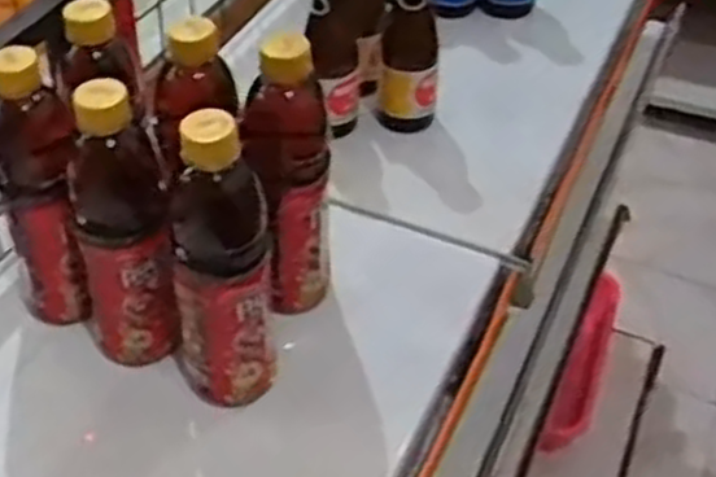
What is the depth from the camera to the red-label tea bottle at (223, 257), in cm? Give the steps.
Opposite edges: (211, 107), (230, 406)
Actual span across the line of sight ≈ 16.9 cm
Span in the image = √((230 - 211)² + (406 - 107)²) = 300 px
Focal length ≈ 990 px
Distance = focal length × actual span / span in the image = 990 × 16.9 / 300 = 55.8 cm
